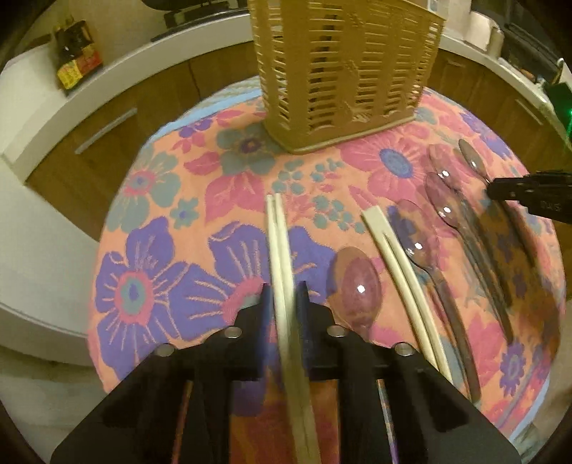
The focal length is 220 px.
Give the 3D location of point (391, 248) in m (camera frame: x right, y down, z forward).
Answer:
(0.072, 0.008, 0.138)

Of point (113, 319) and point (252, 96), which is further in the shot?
point (252, 96)

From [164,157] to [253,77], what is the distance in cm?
21.4

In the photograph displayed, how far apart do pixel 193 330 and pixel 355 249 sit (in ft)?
0.387

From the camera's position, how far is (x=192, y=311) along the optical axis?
126 mm

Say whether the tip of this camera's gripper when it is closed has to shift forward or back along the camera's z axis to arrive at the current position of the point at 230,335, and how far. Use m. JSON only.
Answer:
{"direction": "back", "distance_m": 0.053}

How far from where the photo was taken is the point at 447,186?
16.3 cm

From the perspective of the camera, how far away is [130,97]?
230mm

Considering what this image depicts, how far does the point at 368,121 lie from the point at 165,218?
0.202 m

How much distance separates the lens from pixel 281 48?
104 millimetres

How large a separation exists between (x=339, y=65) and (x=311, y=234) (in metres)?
0.126

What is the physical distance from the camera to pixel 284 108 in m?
0.151

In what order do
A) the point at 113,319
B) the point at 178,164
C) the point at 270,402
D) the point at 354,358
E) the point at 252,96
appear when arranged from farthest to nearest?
the point at 252,96, the point at 178,164, the point at 113,319, the point at 270,402, the point at 354,358

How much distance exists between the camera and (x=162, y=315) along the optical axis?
0.409 feet

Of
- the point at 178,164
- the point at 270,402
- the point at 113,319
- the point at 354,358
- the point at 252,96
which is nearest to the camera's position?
the point at 354,358

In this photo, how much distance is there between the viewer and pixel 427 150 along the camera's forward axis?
7.30 inches

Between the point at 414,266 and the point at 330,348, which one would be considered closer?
the point at 330,348

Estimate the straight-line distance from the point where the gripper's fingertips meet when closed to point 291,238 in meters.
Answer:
0.037

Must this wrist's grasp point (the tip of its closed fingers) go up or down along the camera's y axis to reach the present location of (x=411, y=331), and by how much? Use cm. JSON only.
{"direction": "down", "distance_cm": 2.5}

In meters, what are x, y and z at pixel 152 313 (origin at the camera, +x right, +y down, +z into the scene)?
(-0.092, 0.053, 0.125)

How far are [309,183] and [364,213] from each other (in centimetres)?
4.9

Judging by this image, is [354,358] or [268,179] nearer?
[354,358]

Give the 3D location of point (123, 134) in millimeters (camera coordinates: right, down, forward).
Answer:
(-284, -180, 274)

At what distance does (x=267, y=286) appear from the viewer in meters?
0.123

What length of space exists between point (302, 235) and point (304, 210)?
0.020 meters

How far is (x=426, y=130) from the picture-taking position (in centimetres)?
20.2

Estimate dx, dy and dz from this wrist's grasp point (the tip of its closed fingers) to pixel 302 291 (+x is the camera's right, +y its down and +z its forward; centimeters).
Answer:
(0.9, -0.7, -1.9)
